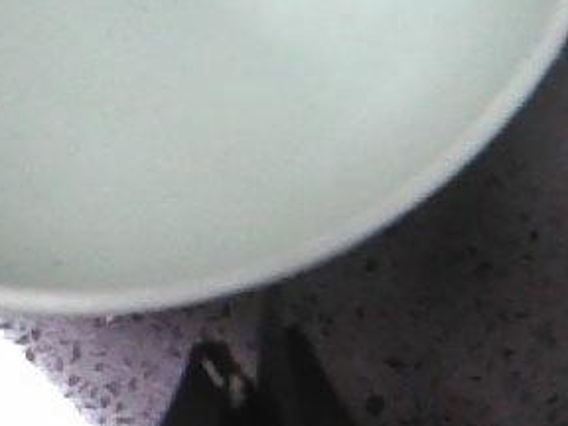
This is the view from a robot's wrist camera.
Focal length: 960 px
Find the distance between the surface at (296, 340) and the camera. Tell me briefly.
11.5 cm, roughly.

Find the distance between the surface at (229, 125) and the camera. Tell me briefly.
16.4 cm, roughly.

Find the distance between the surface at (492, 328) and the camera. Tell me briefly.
15.9 cm, roughly.

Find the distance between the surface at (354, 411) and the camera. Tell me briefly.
15.7 cm, roughly.

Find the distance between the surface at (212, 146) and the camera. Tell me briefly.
16.2 cm, roughly.

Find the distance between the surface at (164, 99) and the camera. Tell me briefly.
16.6 cm, roughly.

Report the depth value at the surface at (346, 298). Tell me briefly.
That's 16.1 cm.

